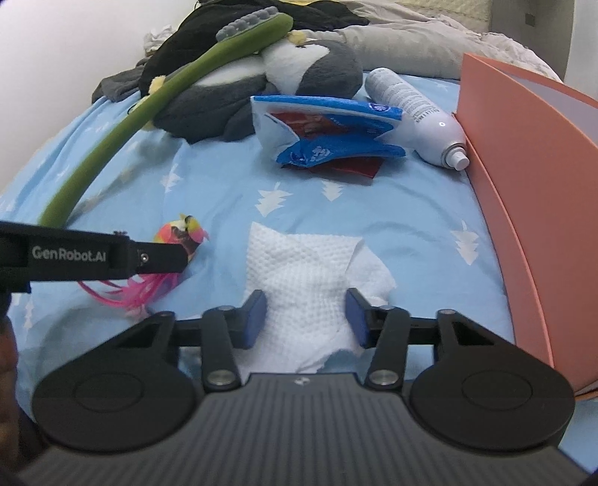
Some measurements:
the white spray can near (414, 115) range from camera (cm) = 27.2
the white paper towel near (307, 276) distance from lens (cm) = 14.6
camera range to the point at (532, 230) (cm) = 13.4
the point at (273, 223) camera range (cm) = 22.3
